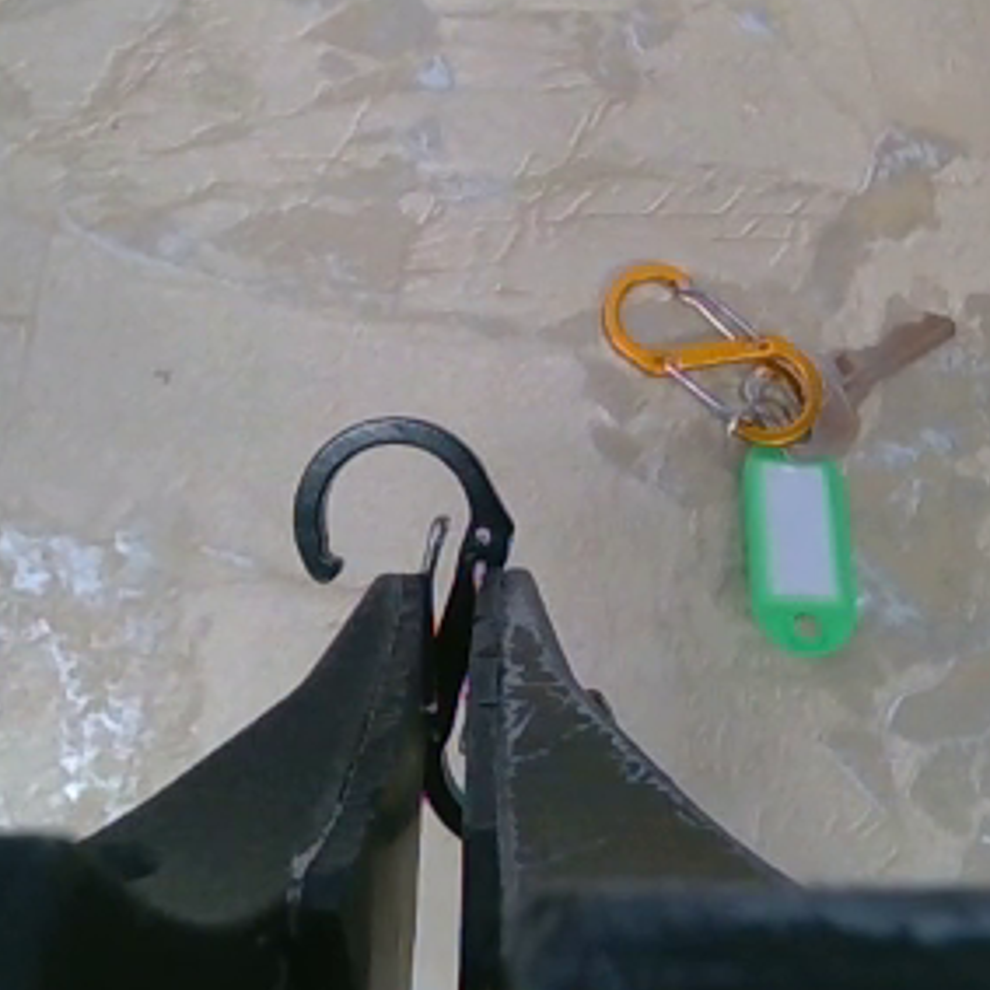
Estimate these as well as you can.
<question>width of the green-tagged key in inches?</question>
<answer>0.9 in</answer>
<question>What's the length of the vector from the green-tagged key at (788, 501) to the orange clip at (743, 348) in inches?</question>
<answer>1.3 in</answer>
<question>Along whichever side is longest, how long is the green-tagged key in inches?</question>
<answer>1.6 in</answer>
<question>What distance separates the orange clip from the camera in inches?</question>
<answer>11.4 in</answer>
